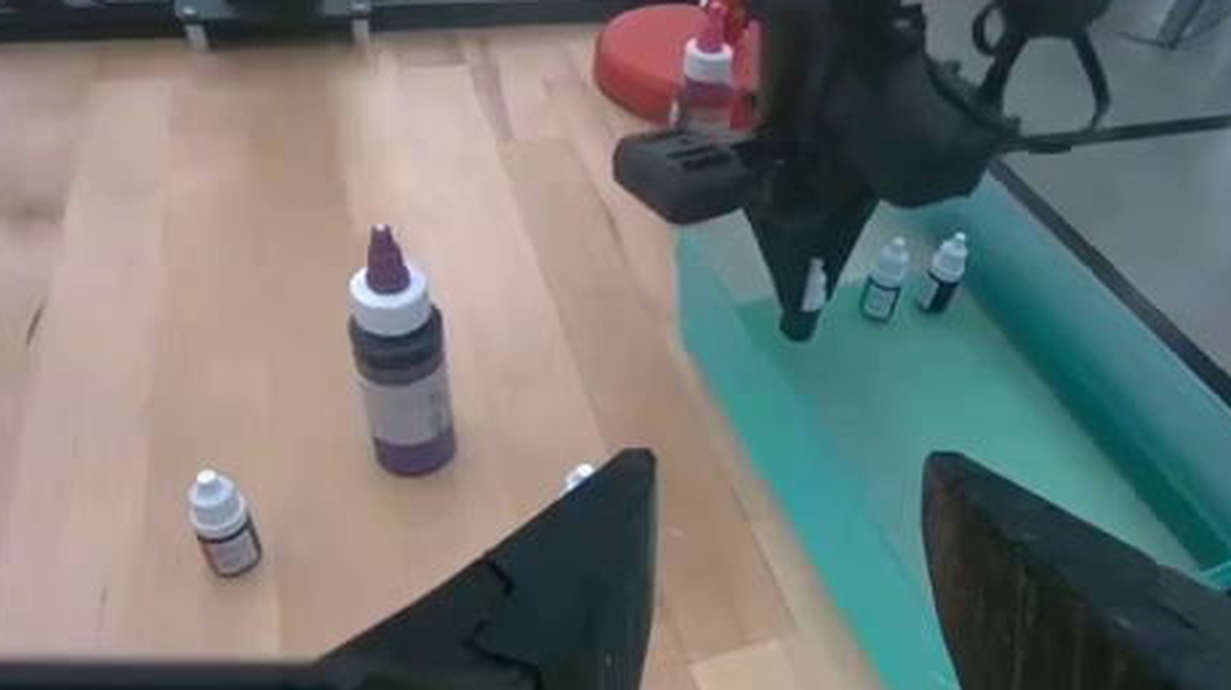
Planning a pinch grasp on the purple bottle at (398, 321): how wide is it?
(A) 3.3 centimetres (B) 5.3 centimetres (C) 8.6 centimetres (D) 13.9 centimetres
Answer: (A) 3.3 centimetres
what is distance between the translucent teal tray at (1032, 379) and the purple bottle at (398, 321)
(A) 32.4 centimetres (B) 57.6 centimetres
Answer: (A) 32.4 centimetres
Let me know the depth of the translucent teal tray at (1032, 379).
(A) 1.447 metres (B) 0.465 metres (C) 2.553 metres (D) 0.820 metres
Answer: (B) 0.465 metres
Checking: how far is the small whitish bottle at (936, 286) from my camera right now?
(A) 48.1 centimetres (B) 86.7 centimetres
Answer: (A) 48.1 centimetres
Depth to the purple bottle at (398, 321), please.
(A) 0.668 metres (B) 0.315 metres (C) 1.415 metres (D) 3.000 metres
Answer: (B) 0.315 metres
